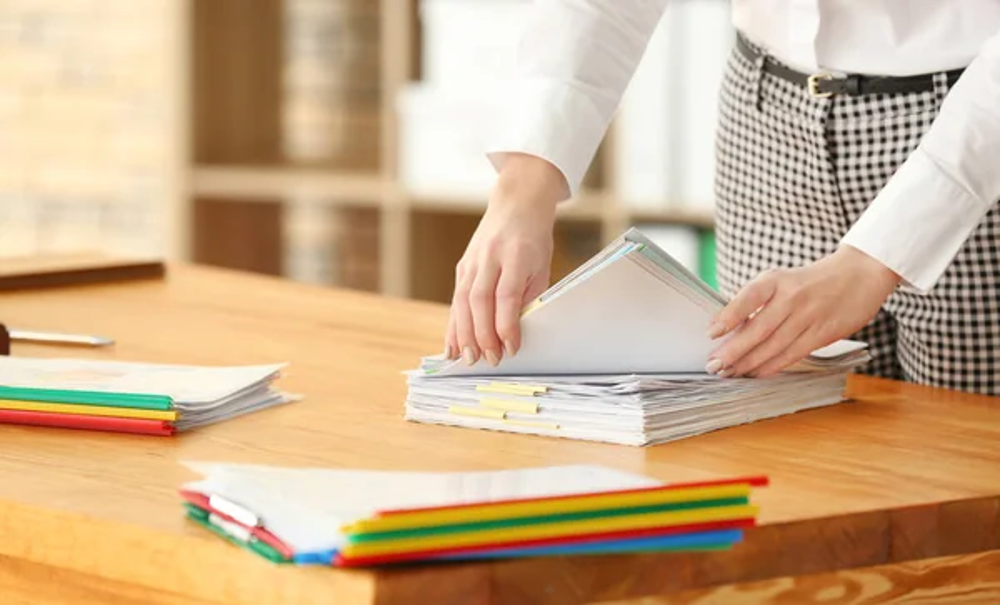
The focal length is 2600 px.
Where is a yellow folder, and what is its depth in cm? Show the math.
Location: (549, 532)
Edge pixels: (342, 552), (755, 509)
Size in the image = sqrt((755 - 342)**2 + (552 - 509)**2) = 415 px
Real size ~ 26.9 cm
Depth = focal length * real size / size in the image = 2600 * 26.9 / 415 = 168.5 cm
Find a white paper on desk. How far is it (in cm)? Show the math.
Location: (375, 492)
Edge pixels: (189, 489), (659, 482)
Size in the image = sqrt((659 - 189)**2 + (489 - 482)**2) = 470 px
Real size ~ 32.2 cm
Depth = focal length * real size / size in the image = 2600 * 32.2 / 470 = 178.1 cm
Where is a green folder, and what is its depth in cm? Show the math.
Location: (247, 545)
Edge pixels: (184, 505), (287, 562)
Size in the image = sqrt((287 - 184)**2 + (562 - 505)**2) = 118 px
Real size ~ 7.7 cm
Depth = focal length * real size / size in the image = 2600 * 7.7 / 118 = 169.7 cm
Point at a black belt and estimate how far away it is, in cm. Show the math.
Location: (847, 80)
Edge pixels: (740, 52), (952, 85)
Size in the image = sqrt((952 - 740)**2 + (85 - 52)**2) = 215 px
Real size ~ 21.2 cm
Depth = focal length * real size / size in the image = 2600 * 21.2 / 215 = 256.4 cm
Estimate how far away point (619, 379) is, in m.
2.131
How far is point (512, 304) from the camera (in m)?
2.200
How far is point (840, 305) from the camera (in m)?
2.194
